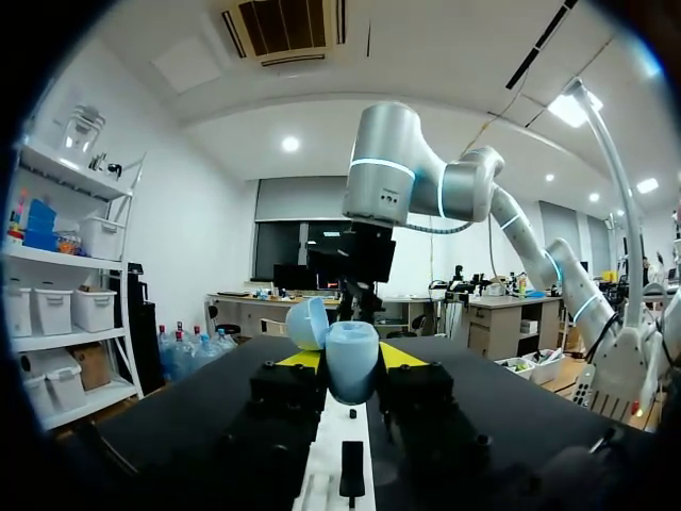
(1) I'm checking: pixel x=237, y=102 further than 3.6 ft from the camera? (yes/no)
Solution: yes
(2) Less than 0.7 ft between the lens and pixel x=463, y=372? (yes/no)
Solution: no
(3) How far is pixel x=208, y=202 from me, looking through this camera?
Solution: 7.7 ft
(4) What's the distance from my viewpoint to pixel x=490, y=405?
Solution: 0.8 ft
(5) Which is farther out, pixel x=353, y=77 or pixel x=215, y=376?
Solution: pixel x=353, y=77
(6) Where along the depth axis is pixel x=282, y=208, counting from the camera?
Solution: 10.6 ft
